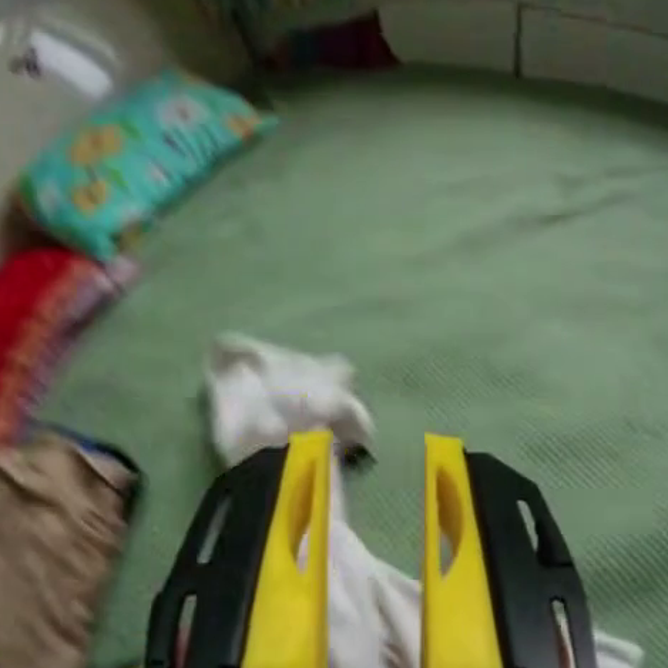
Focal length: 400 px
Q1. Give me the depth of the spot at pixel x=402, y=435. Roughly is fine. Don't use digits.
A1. thirty-five centimetres

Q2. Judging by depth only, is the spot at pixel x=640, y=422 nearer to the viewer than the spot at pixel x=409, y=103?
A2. yes

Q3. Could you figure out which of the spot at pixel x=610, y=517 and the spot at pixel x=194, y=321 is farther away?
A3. the spot at pixel x=194, y=321

